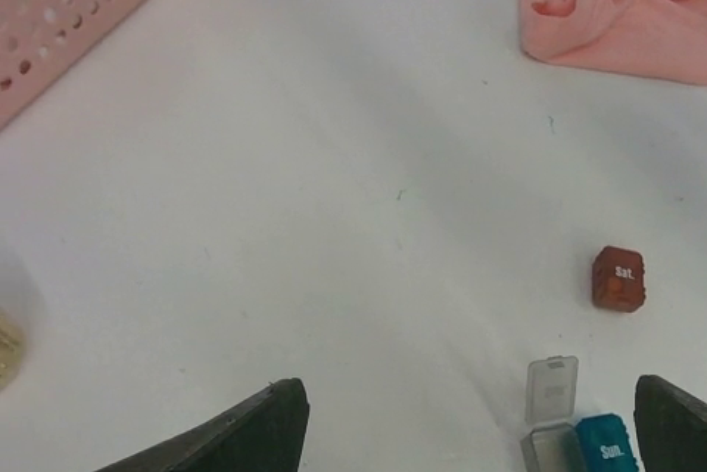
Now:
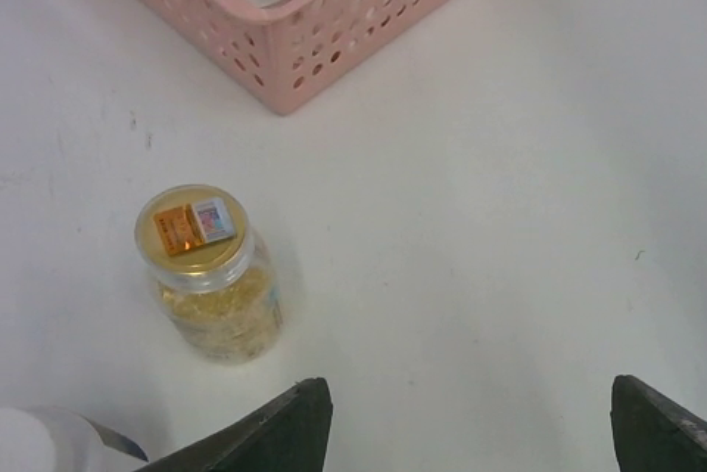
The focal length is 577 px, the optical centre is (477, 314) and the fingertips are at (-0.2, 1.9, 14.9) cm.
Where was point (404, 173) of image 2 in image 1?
[136, 170]
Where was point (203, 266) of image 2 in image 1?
out of view
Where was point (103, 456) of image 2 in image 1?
out of view
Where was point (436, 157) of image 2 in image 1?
[169, 147]
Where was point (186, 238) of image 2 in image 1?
out of view
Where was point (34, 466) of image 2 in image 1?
out of view
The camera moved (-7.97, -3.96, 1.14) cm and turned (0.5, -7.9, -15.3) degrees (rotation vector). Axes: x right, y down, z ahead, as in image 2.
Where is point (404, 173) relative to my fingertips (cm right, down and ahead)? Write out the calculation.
In image 1: (136, 170)
Lens distortion: small
Corrected for the turn = (136, 170) rotated by (-0.5, 7.9, 15.3) degrees = (281, 115)
Disparity in x = 281 - 404 = -123 px
Pixels from centre = 281 - 477 = -196 px
Depth = (focal length × move right - pixels from centre × move ahead) / disparity = (577 × (-7.97) - (-196) × 1.14) / (-123) = (-4598.69 - (-223.44)) / (-123) = -4375.25 / (-123) = 35.6 cm
Right of the camera = (x - centre x) × depth / focal length = (404 - 477) × 35.6 / 577 = -4.5 cm
Down from the camera = (y - centre y) × depth / focal length = (173 - 314) × 35.6 / 577 = -8.7 cm
From the fingertips = (right, down, depth) - fingertips = (-4.5, -8.7, 35.6) - (-0.2, 1.9, 14.9) = (-4.3, -10.6, 20.7) cm
If I closed now, would that point be between the fingertips? no
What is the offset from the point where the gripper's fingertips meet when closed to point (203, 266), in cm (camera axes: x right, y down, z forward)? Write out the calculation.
In image 1: out of view, so can't triangulate
Depth by eye ≈ 21.0 cm
Right of the camera = (x - centre x) × depth / focal length = (203 - 477) × 21.0 / 577 = -10.0 cm
Down from the camera = (y - centre y) × depth / focal length = (266 - 314) × 21.0 / 577 = -1.7 cm
From the fingertips = (right, down, depth) - fingertips = (-10.0, -1.7, 21.0) - (-0.2, 1.9, 14.9) = (-9.8, -3.6, 6.1) cm
If I closed now, would that point be between the fingertips? no
